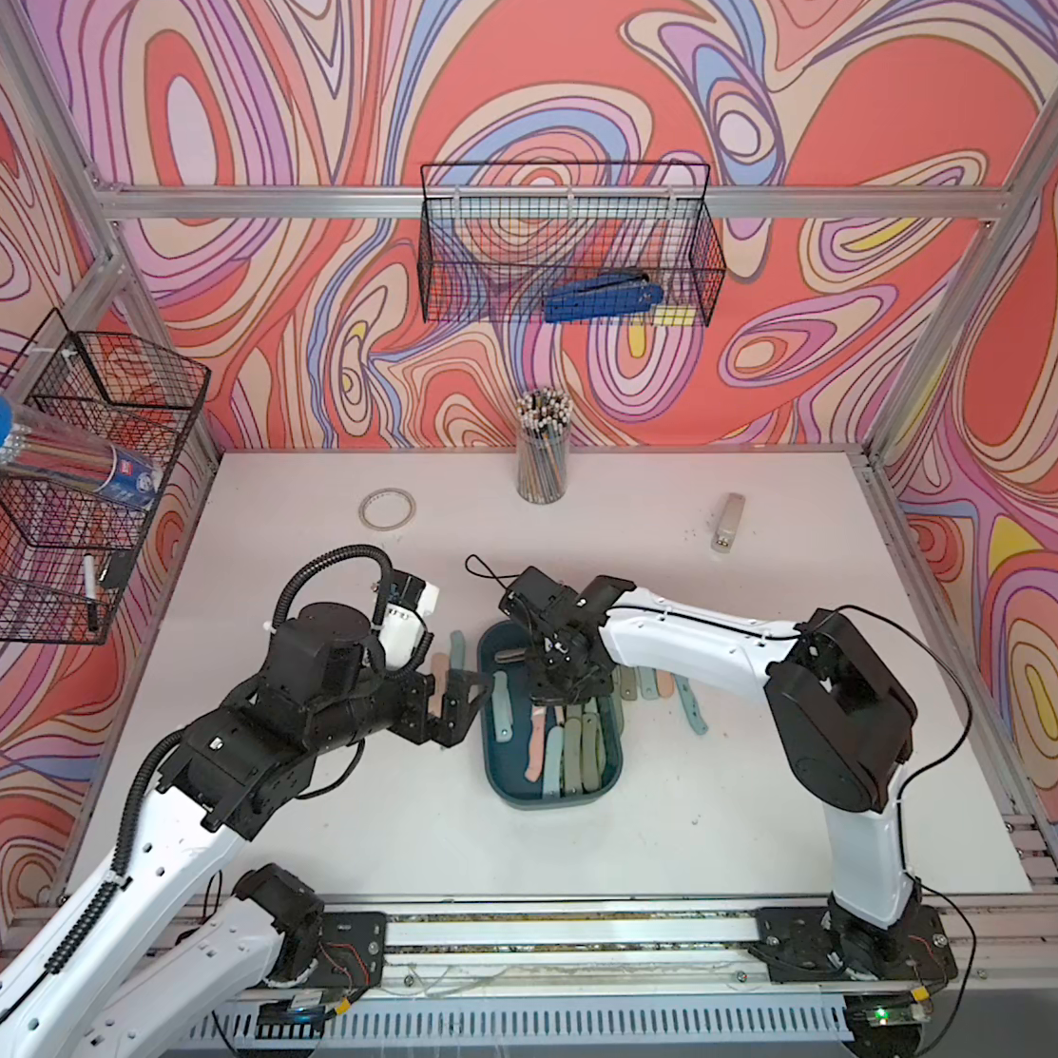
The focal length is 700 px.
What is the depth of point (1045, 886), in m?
0.822
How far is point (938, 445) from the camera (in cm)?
110.1
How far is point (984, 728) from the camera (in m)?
0.934
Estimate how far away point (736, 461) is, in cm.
124.5
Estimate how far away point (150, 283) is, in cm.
100.4
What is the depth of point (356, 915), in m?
0.765
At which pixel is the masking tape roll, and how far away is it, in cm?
(387, 509), 115.1 cm
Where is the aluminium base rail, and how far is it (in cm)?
(459, 950), 75.9 cm
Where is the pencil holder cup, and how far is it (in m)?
(543, 416), 1.018 m
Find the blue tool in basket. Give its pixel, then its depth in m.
(627, 293), 0.922 m
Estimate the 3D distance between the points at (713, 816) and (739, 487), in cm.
55.1
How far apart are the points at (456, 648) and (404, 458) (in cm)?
41.4
